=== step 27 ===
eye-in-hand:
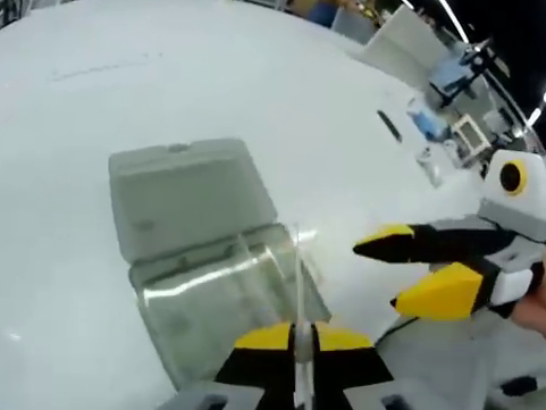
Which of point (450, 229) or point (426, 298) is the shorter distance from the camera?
Point (426, 298), I think.
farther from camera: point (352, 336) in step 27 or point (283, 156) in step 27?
Point (283, 156) in step 27 sits farther back.
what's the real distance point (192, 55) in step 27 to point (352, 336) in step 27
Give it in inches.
That's roughly 21.1 in.
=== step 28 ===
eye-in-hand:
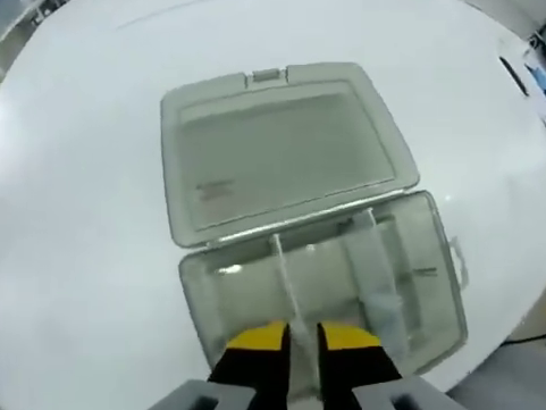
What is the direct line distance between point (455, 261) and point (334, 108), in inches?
Estimated: 5.9 in.
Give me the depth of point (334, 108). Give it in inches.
Roughly 7.2 in.
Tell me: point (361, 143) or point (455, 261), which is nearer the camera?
Point (455, 261) sits closer.
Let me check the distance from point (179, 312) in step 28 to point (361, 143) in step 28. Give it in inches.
The distance is about 7.3 in.
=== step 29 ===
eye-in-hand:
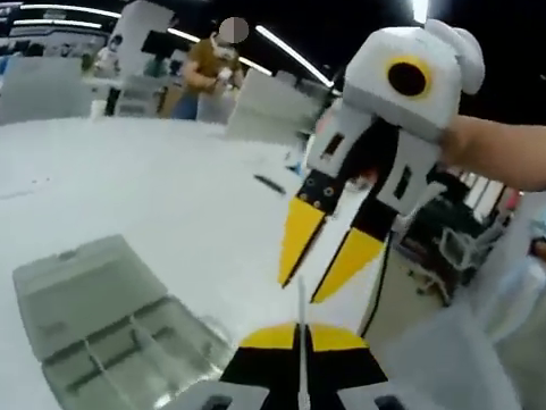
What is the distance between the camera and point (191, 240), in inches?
14.9 in, roughly.
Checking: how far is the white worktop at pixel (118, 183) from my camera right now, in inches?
The white worktop at pixel (118, 183) sits about 17.3 in away.
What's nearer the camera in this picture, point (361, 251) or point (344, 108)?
Point (361, 251) is nearer the lens.
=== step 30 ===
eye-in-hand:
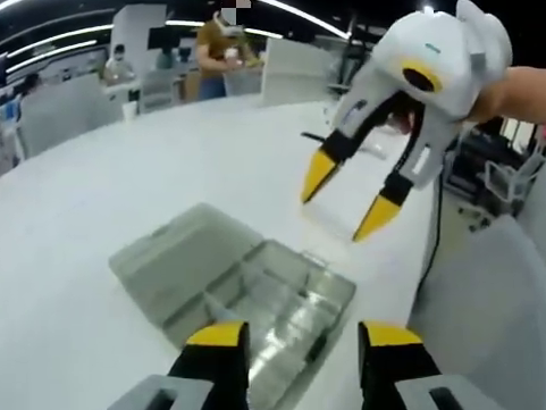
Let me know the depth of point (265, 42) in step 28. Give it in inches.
9.0 in or so.
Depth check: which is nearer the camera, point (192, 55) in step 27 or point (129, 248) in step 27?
Point (129, 248) in step 27 is nearer the lens.
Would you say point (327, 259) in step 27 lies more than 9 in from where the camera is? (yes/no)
Yes
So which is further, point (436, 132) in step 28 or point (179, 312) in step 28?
Point (436, 132) in step 28 is further away.
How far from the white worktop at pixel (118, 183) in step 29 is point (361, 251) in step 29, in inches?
19.7 in or so.
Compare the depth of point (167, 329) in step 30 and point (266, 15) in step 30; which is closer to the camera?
The closer one is point (167, 329) in step 30.
